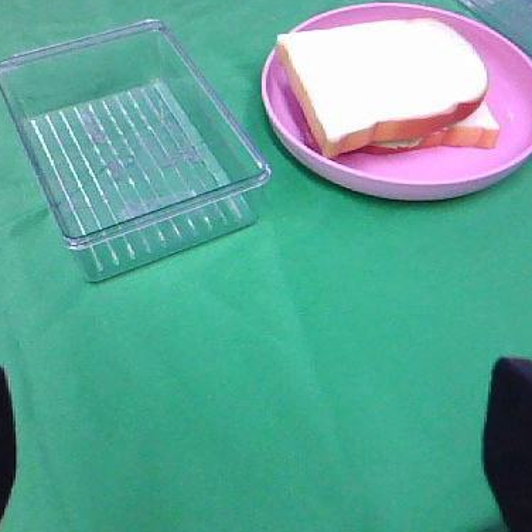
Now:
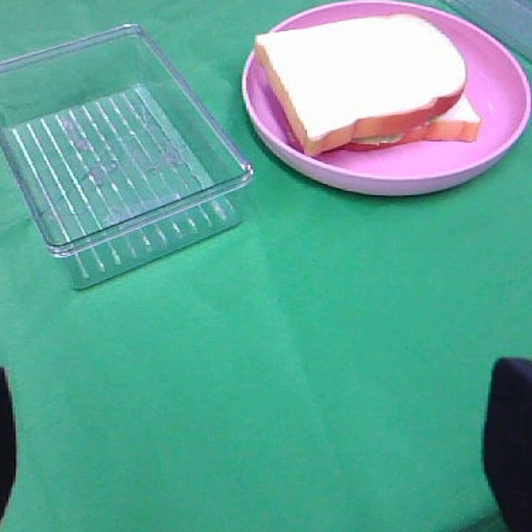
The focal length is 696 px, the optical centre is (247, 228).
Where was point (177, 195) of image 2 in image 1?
[193, 192]
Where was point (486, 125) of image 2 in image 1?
[505, 132]
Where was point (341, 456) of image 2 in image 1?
[350, 460]
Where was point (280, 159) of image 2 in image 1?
[297, 159]
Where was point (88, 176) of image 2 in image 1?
[105, 169]
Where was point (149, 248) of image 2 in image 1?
[164, 243]
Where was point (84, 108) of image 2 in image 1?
[102, 101]
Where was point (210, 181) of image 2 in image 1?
[226, 179]
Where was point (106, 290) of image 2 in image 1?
[120, 284]
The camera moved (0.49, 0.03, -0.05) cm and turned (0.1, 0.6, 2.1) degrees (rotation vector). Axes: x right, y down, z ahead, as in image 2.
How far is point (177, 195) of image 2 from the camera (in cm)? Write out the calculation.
In image 1: (193, 192)
Lens distortion: small
Corrected for the turn = (193, 192) rotated by (-0.1, -0.6, -2.1) degrees = (184, 195)
Shift in x = 184 - 177 = 7 px, too small to triangulate
Depth by eye ≈ 48.7 cm
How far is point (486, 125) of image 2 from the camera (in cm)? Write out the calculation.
In image 1: (505, 132)
Lens distortion: small
Corrected for the turn = (505, 132) rotated by (-0.1, -0.6, -2.1) degrees = (493, 124)
Shift in x = 493 - 486 = 7 px, too small to triangulate
Depth by eye ≈ 52.1 cm
